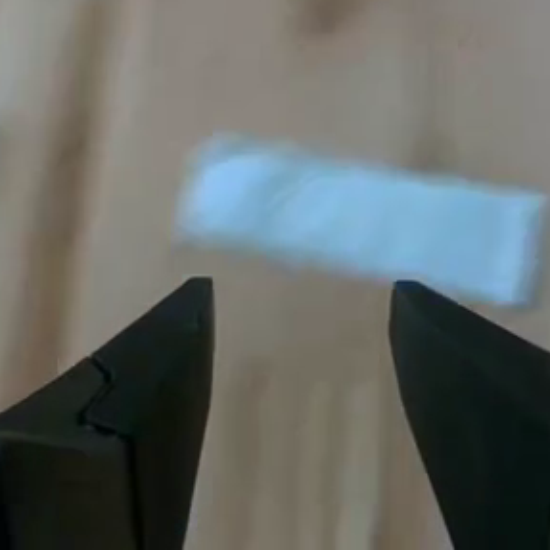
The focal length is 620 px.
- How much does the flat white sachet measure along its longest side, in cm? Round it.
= 10
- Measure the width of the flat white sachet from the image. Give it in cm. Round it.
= 3
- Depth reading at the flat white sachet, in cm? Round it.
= 17
